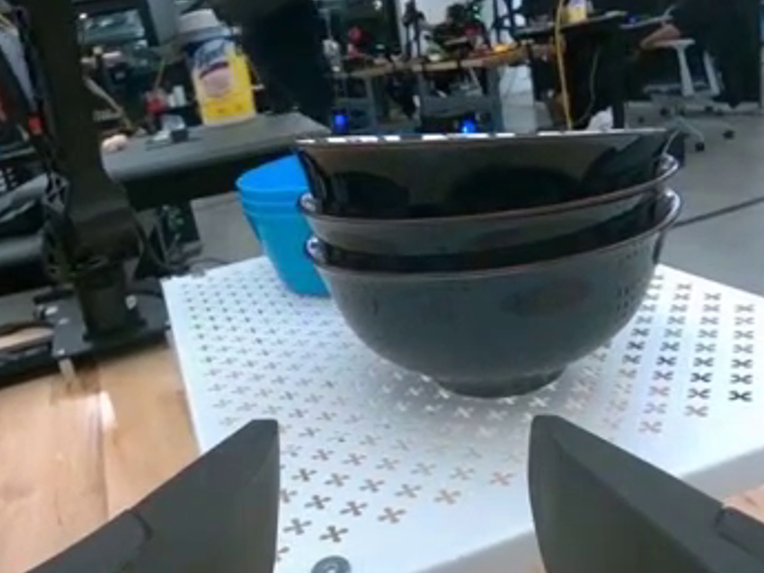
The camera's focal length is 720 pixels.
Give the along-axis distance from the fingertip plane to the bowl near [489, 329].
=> Along where the gripper points, the separation between its tips and the bowl near [489, 329] is 9.0 centimetres.
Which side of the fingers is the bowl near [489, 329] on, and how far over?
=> For the fingers to line up with the bowl near [489, 329], the hand should shift 3.0 centimetres to the right.
